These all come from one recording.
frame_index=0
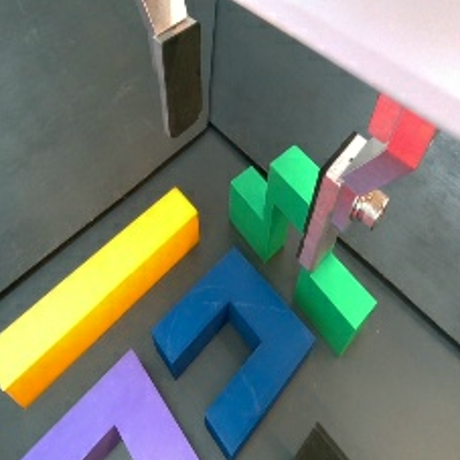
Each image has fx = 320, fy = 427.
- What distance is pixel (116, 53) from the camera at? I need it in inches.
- 14.2 inches
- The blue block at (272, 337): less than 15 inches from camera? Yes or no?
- Yes
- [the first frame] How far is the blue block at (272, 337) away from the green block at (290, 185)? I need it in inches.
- 3.8 inches
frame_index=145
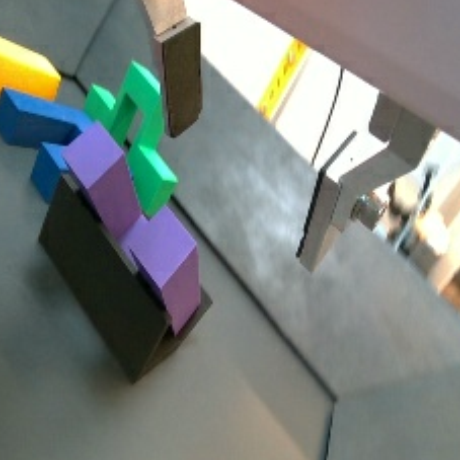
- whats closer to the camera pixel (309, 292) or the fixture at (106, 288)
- The fixture at (106, 288)
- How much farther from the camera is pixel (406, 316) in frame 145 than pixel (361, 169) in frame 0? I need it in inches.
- 13.1 inches
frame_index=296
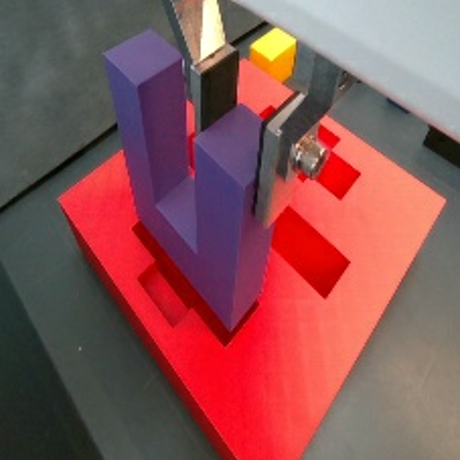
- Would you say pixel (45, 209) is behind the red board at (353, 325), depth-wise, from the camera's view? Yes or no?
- Yes
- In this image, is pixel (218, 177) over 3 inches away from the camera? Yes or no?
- Yes
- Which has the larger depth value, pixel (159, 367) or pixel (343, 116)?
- Pixel (343, 116)
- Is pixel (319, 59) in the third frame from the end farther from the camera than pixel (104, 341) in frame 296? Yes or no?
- Yes
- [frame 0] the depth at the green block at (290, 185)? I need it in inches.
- 10.0 inches
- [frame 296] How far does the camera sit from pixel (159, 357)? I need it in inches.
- 8.7 inches
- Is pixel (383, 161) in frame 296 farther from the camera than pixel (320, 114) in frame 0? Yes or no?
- No
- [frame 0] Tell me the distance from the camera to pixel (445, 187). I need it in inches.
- 11.9 inches
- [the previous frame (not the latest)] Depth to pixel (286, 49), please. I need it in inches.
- 23.0 inches
